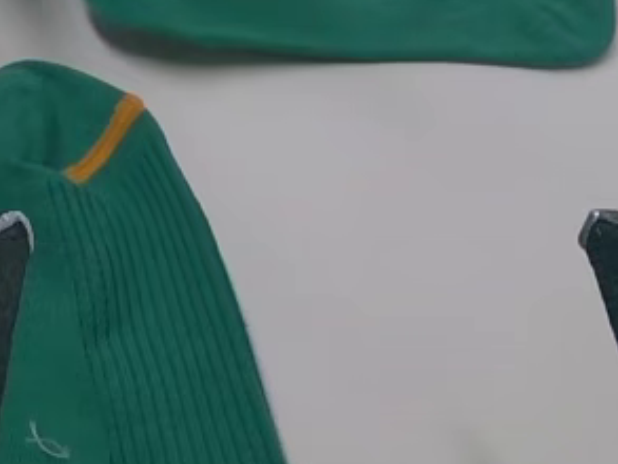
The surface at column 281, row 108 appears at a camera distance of 11 inches.
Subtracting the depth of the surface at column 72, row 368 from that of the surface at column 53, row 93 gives 2 inches.
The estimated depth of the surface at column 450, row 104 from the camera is 11 inches.
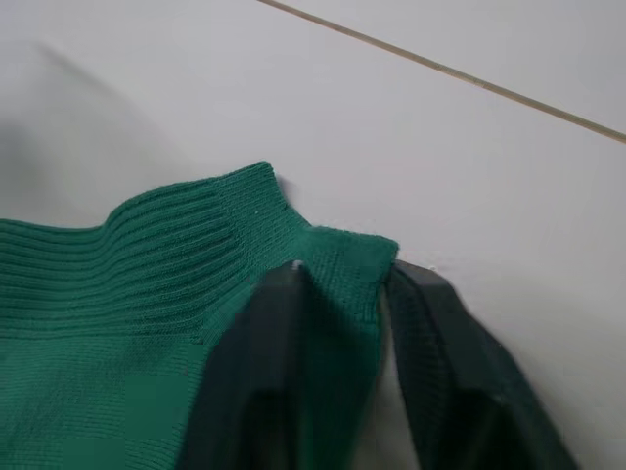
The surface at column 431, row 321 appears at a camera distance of 3 inches.
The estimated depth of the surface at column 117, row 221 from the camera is 5 inches.
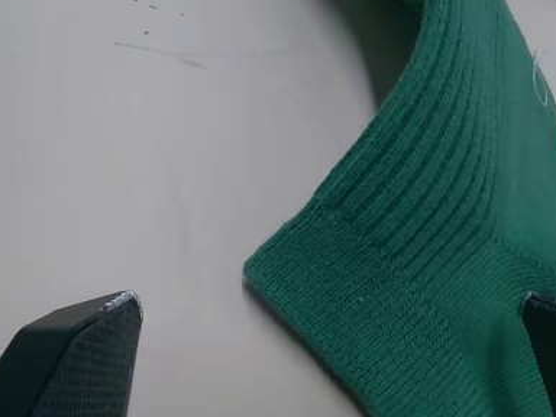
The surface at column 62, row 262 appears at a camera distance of 4 inches.
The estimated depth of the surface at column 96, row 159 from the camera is 5 inches.
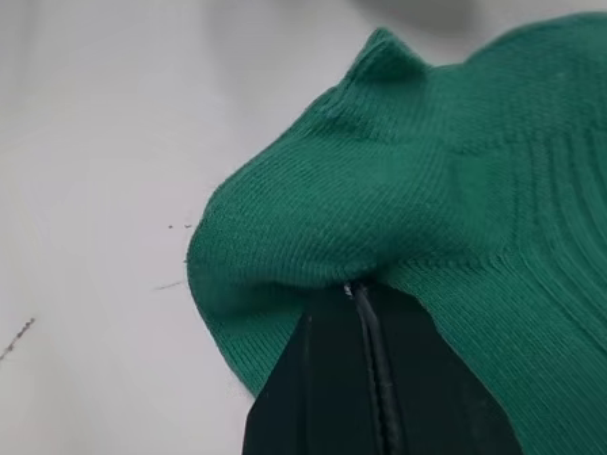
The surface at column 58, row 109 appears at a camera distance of 7 inches.
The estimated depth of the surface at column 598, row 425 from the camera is 3 inches.
